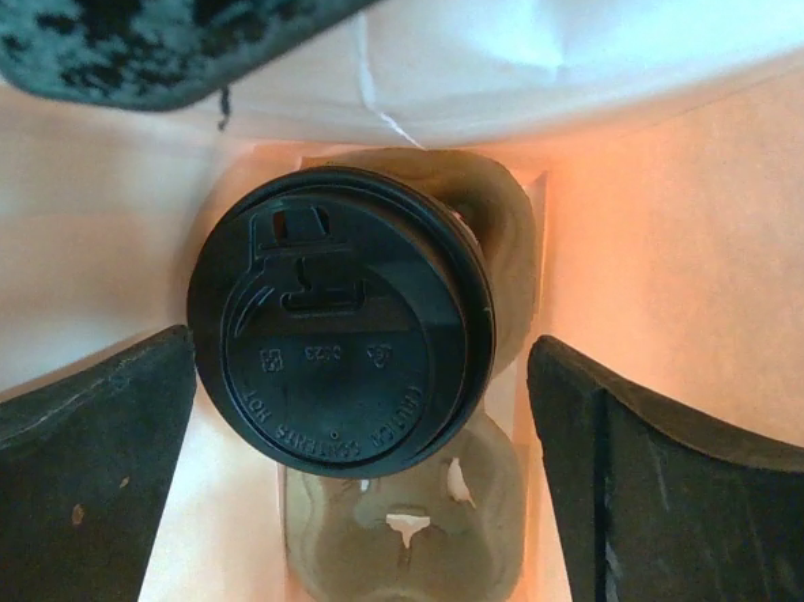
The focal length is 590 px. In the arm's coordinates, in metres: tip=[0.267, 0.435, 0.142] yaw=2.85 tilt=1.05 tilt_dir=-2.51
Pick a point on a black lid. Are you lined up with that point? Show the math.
Black lid: at (343, 303)
Where the gripper would land if lowered straight down: (360, 342)
Error right in the image ≈ -0.014 m
Error up in the image ≈ 0.013 m
Image right, in the arm's axes = (cos(yaw), sin(yaw)) = (cos(2.85), sin(2.85)) = (-0.958, 0.287)
Image up, in the arm's axes = (-sin(yaw), cos(yaw)) = (-0.287, -0.958)
Move = error right × image right + error up × image up = -0.014 × (-0.958, 0.287) + 0.013 × (-0.287, -0.958) = (0.010, -0.016) m
New position = tip + move = (0.267, 0.435) + (0.010, -0.016) = (0.277, 0.419) m
Length of the move = √(0.010² + (-0.016)²) = 0.019 m
Lined up (within 0.02 m)? 0.019 < 0.02, so yes
